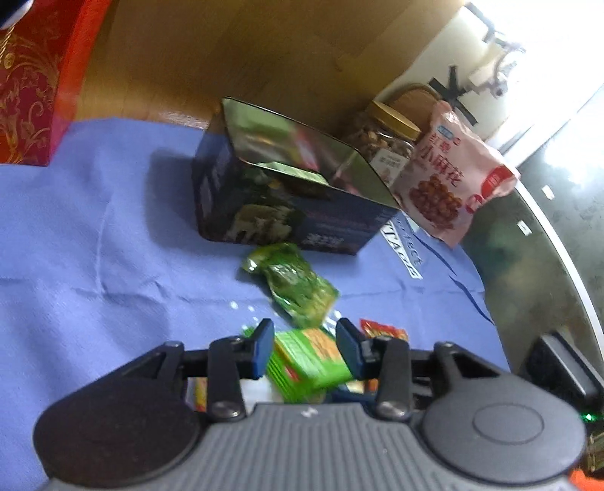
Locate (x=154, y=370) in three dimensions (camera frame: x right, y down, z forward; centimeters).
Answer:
(-5.1, 3.6, 7.6)

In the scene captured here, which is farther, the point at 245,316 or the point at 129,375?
the point at 245,316

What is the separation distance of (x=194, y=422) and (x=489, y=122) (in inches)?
30.70

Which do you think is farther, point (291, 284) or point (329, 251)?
point (329, 251)

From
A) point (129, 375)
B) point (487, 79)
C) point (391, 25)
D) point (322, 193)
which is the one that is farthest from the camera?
point (487, 79)

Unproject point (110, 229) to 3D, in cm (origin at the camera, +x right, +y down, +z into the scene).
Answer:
(-14.9, -2.2, 17.1)

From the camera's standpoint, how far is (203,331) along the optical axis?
0.178 metres

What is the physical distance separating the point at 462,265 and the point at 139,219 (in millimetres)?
585

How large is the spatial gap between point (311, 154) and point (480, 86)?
373 mm

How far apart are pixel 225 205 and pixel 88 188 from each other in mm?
127

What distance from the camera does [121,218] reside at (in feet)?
0.598

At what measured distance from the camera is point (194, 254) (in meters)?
0.210

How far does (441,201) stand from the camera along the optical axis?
0.488 meters

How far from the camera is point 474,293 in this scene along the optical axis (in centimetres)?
51.4

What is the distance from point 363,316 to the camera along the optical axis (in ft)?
0.930

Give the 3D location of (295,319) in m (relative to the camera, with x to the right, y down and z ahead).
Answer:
(-0.012, 0.050, 0.226)

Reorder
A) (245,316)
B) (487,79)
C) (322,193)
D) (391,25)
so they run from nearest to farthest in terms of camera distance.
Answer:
1. (245,316)
2. (322,193)
3. (391,25)
4. (487,79)

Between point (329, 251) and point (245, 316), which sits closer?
point (245, 316)

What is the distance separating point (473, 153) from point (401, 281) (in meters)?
0.302

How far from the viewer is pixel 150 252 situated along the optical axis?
18.4cm

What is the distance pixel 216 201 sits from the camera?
0.666 feet

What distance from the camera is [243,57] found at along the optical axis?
0.273 metres

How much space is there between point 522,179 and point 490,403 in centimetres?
73.7
